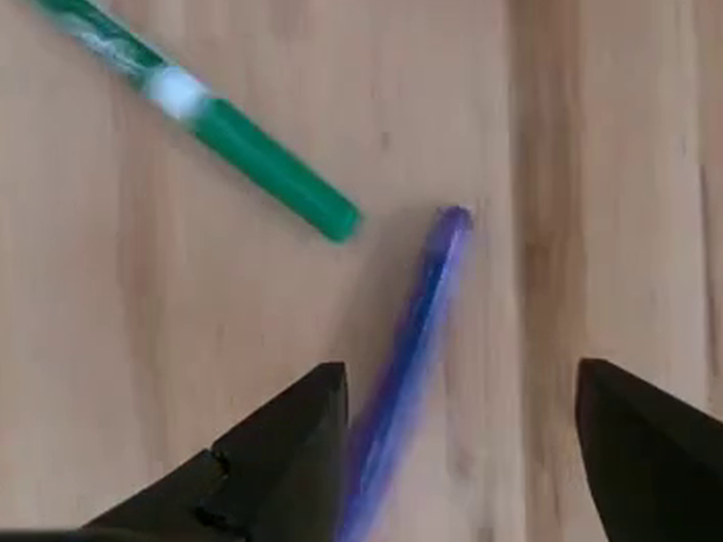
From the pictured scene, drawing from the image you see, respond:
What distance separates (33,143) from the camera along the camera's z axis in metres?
0.17

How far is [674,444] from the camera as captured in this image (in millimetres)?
72

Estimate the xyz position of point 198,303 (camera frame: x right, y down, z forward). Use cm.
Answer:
(-4.0, 0.8, 17.0)

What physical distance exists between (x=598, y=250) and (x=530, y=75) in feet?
0.14

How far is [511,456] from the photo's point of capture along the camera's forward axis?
15.9 centimetres

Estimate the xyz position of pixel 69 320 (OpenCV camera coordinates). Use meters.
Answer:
(-0.074, 0.013, 0.175)

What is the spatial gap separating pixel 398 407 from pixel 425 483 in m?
0.02

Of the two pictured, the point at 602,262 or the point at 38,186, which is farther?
the point at 38,186

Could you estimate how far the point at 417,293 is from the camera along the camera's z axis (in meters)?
0.16

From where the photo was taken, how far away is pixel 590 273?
0.15 meters

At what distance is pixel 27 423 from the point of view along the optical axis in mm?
178

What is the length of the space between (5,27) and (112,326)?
3.17 inches

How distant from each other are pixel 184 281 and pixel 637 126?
11.6cm

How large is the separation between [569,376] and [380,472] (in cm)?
5.2

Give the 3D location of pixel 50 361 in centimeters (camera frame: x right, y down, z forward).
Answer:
(-7.9, 2.3, 17.6)

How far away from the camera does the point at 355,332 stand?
0.16 meters

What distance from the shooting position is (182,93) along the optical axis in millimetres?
161

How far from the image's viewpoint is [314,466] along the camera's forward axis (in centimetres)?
8.2

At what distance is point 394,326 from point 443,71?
62 mm

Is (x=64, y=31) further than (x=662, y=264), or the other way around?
(x=64, y=31)
